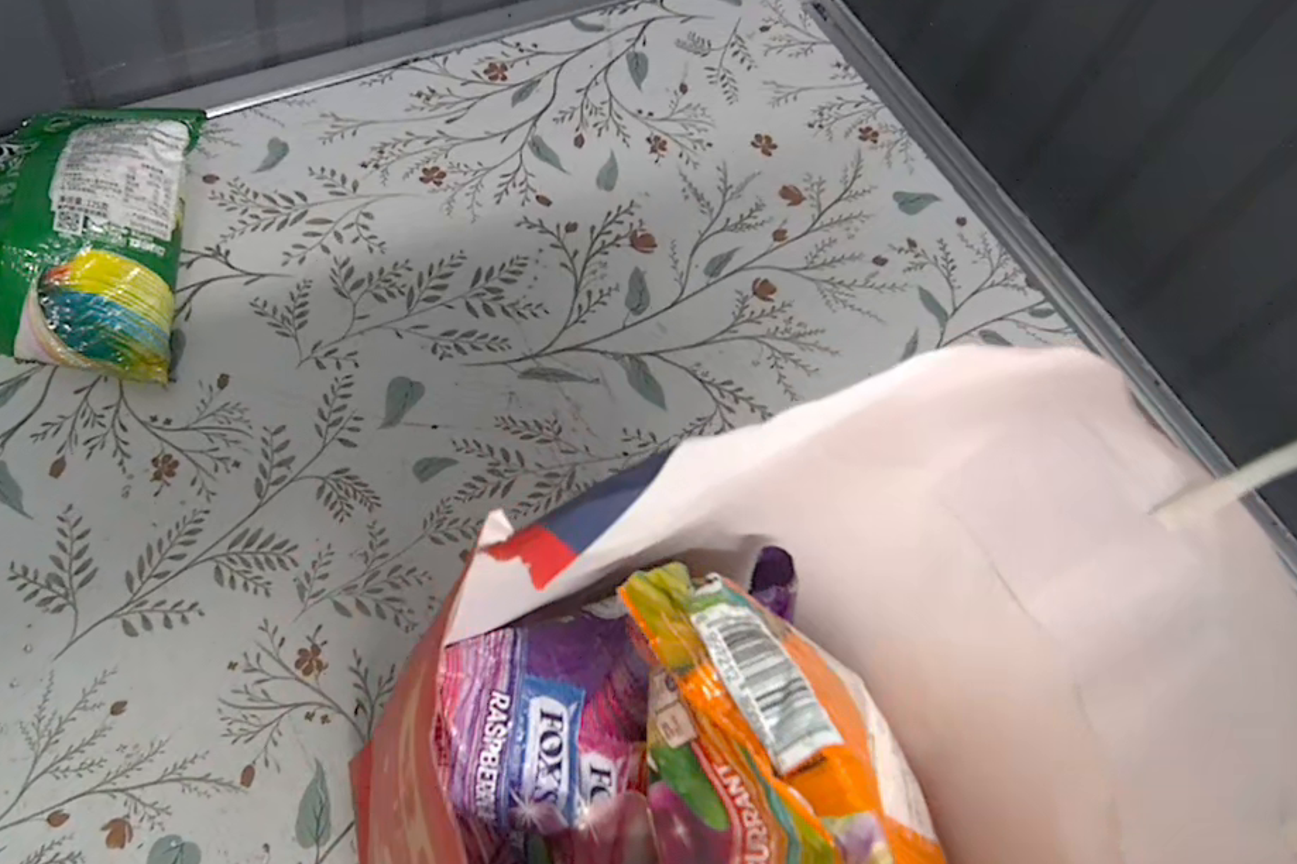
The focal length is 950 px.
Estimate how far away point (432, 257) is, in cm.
52.4
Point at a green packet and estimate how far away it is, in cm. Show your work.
Position in the image: (54, 273)
Endpoints: (32, 359), (67, 110)
Size in the image = sqrt((67 - 32)^2 + (359 - 110)^2) = 251 px
Physical size ≈ 12.6 cm
Depth = focal length * physical size / size in the image = 950 * 12.6 / 251 = 47.7 cm
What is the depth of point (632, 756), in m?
0.195
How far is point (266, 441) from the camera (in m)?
0.462
